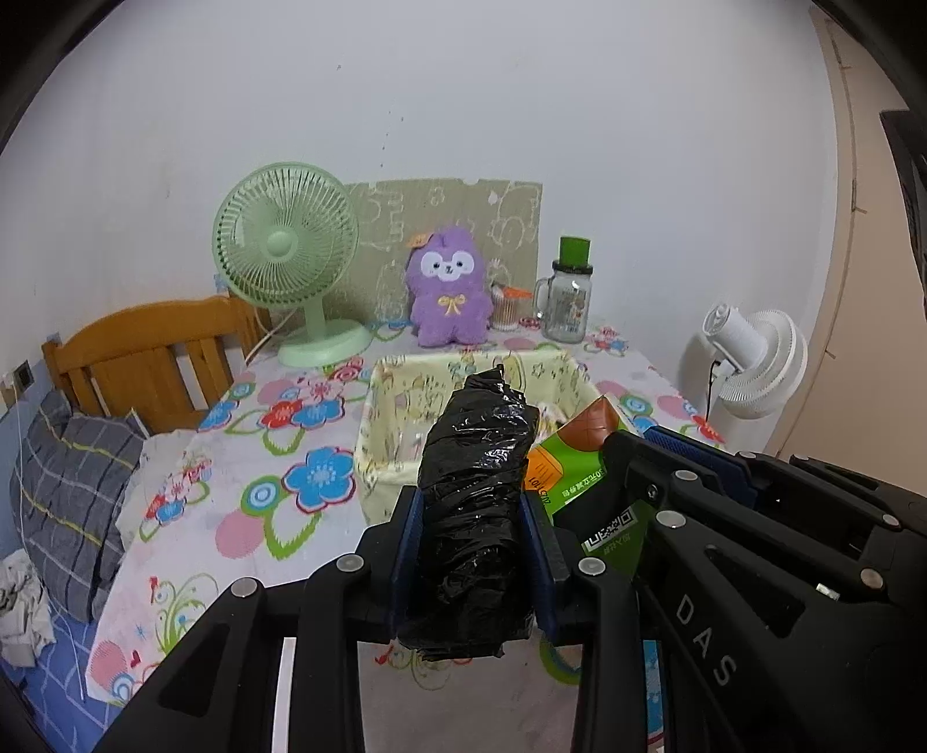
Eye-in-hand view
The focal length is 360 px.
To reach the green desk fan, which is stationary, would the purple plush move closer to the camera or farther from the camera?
closer
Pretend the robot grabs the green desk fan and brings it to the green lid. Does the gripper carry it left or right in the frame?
right
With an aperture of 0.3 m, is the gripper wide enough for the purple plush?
yes
